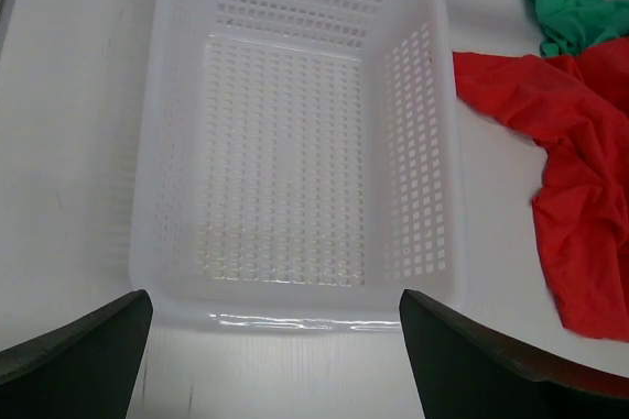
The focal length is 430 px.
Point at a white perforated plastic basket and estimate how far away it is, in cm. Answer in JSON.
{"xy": [296, 196], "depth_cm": 44.0}
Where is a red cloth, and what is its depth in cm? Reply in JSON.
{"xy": [564, 100], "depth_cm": 48.0}
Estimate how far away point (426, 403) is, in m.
0.125
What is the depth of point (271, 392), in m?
0.398
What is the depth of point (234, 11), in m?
0.441
